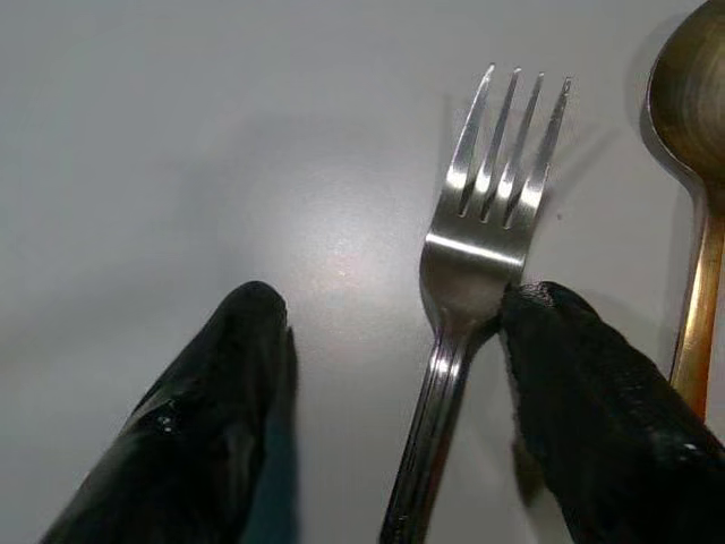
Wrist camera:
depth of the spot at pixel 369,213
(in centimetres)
11.8 cm.

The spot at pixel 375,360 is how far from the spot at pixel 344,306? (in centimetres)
1.5 cm.

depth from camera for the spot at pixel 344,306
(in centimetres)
11.1 cm.

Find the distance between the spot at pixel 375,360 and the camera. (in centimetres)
10.5 cm.

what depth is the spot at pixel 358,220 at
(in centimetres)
11.8 cm.

